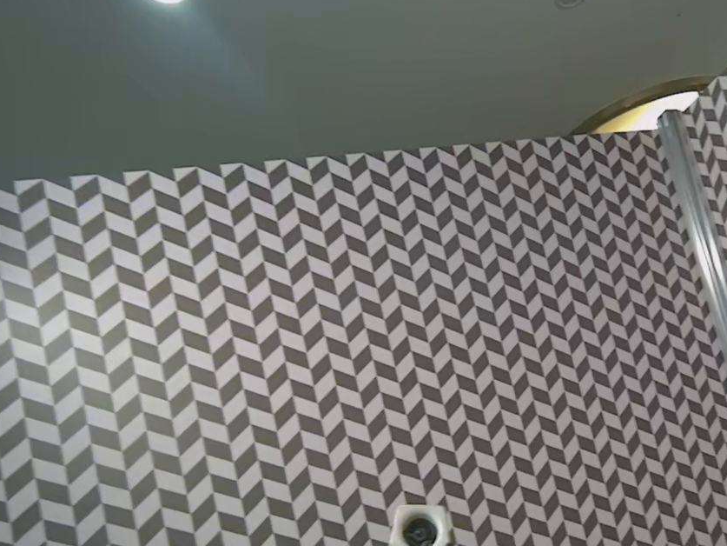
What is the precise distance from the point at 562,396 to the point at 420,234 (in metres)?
0.288

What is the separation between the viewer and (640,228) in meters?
0.850

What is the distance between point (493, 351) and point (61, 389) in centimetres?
48.6

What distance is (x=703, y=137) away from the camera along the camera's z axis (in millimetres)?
818

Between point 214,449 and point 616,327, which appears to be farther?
point 616,327

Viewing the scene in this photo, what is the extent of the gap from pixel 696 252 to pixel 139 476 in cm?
80.7

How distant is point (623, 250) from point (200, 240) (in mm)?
581

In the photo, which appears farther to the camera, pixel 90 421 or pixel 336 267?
pixel 336 267

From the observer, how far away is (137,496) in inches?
27.34

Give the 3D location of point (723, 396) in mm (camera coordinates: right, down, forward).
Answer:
(554, 174, 782)

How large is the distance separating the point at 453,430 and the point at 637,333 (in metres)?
0.317

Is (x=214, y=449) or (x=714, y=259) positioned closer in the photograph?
(x=214, y=449)

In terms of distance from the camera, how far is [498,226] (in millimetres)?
831

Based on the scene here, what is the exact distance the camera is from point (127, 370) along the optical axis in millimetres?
732

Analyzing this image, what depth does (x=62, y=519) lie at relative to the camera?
68.3 centimetres

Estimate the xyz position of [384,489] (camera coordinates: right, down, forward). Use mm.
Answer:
(30, 250, 714)

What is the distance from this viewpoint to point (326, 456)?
2.361ft

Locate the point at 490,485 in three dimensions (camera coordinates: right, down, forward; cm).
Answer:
(16.5, 25.9, 72.2)

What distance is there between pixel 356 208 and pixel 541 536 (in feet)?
1.557

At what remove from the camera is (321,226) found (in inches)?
31.69

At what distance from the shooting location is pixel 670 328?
0.807 meters
